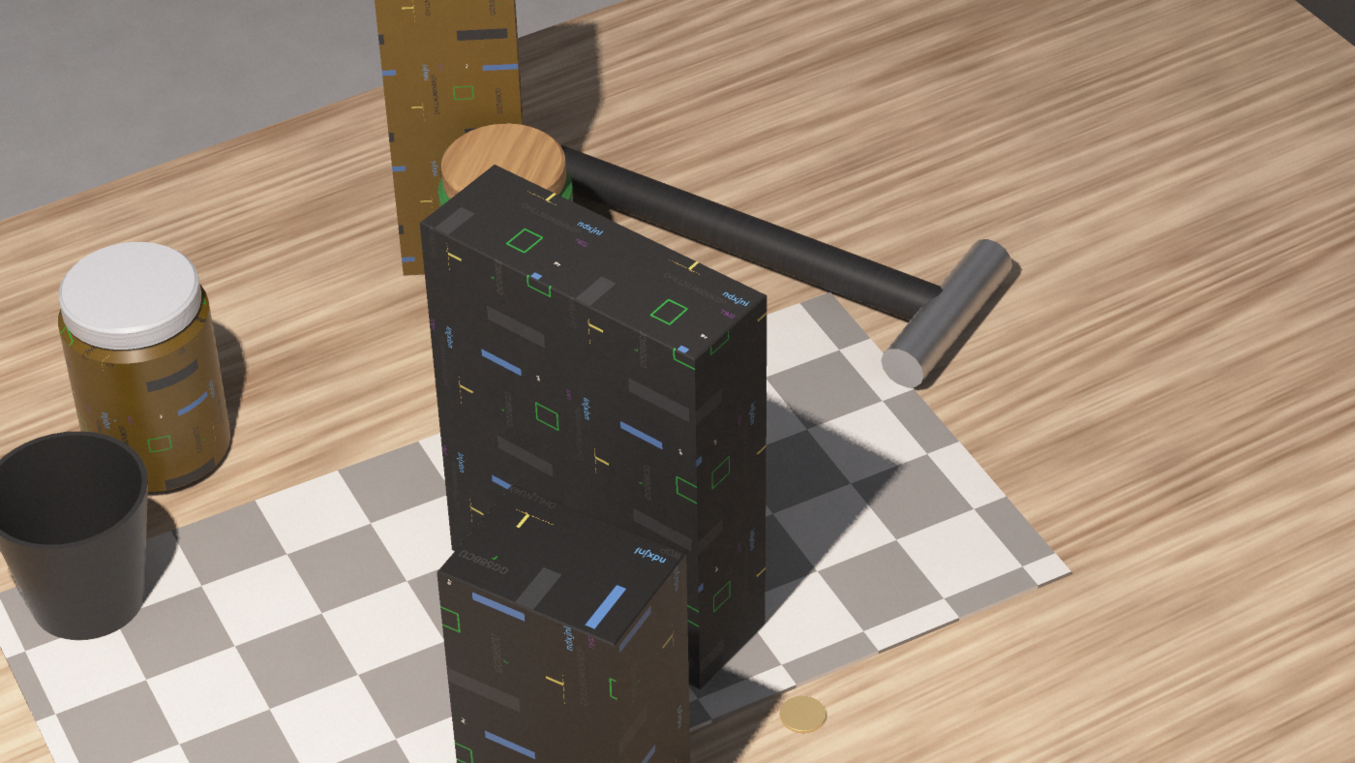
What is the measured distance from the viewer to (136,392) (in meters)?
1.53

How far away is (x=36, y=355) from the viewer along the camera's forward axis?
1.68 m

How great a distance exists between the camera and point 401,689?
4.863 ft

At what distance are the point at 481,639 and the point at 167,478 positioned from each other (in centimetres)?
31.9

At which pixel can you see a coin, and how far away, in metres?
[802, 714], 1.467 metres

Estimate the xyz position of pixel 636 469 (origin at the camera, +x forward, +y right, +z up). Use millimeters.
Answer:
(1403, -20, -42)

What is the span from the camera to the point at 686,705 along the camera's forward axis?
1.39 m

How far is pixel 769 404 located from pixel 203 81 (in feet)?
5.41

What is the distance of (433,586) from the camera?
1.53 metres

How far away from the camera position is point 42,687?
4.879 feet

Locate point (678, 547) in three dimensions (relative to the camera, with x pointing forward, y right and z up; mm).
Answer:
(1418, 1, -81)

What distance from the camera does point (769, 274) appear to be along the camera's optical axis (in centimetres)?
171.9

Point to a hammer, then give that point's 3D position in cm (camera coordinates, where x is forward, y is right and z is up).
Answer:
(813,261), at (168.9, 7.9, 6.9)

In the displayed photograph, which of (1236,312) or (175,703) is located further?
(1236,312)

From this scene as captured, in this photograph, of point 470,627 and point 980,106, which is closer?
point 470,627

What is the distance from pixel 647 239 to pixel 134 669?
35.7cm

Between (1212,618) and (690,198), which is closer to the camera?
(1212,618)

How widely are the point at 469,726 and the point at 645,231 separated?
455mm

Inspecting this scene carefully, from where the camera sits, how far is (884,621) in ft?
4.96
